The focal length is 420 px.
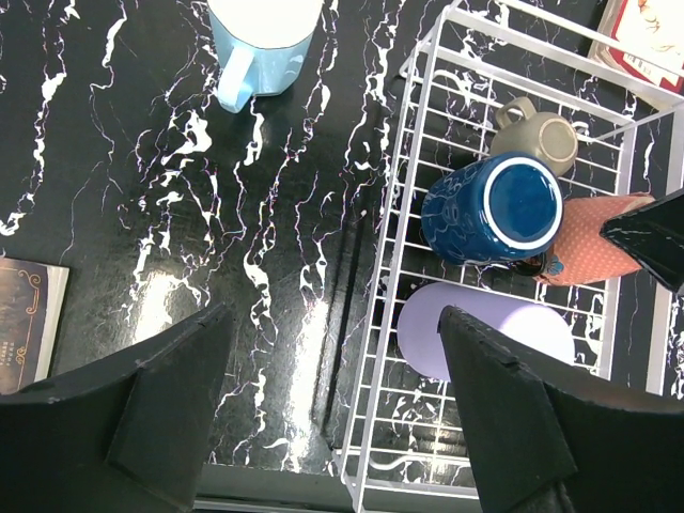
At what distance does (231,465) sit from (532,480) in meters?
0.36

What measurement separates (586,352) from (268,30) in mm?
464

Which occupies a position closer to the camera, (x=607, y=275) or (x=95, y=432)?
(x=95, y=432)

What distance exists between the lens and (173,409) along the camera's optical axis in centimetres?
9.6

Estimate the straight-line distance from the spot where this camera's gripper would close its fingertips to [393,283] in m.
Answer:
0.16

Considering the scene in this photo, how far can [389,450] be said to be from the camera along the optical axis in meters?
0.41

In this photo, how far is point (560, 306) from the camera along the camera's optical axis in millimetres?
466

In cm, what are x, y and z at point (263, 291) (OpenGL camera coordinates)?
(-7.5, -2.9, -39.2)

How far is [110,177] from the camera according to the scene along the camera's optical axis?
0.36 meters

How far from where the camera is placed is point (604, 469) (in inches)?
2.37

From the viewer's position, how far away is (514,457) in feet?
0.29

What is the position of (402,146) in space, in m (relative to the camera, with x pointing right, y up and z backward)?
(0.061, 0.118, -0.432)

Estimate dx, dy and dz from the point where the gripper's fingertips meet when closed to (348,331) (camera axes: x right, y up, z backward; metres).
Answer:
(0.007, -0.051, -0.260)

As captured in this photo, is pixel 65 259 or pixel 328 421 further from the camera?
pixel 328 421

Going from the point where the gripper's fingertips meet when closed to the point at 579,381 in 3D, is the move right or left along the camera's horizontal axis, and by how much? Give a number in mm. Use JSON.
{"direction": "right", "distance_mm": 49}

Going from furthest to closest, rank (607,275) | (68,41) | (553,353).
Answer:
1. (68,41)
2. (607,275)
3. (553,353)

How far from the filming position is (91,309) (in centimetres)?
35.6

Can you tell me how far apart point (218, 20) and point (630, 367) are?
1.819 ft

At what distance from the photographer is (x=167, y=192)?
0.38m

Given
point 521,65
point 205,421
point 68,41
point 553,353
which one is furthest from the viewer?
point 521,65

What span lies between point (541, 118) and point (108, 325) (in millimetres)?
419

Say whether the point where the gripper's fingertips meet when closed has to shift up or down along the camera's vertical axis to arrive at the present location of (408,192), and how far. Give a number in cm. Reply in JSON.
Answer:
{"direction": "up", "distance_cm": 7.1}

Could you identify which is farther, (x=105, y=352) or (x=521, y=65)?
(x=521, y=65)

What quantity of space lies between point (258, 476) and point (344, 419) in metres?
0.10

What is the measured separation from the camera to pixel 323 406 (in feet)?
1.31

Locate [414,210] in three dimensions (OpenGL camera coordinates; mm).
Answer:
(73, 52, -431)

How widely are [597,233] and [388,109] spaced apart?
23.1cm
